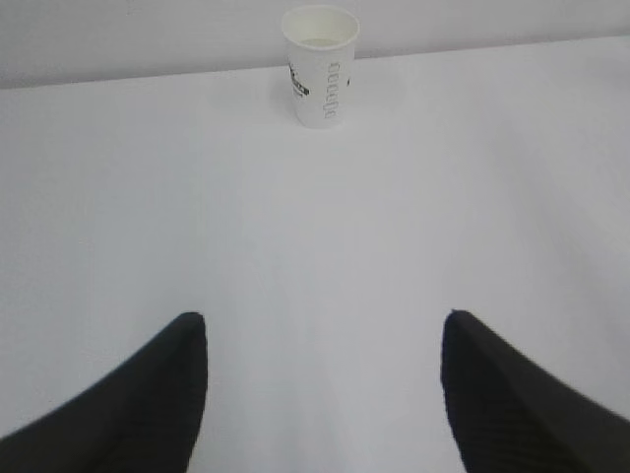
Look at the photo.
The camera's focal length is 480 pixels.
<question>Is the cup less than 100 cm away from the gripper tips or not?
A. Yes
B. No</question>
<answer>A</answer>
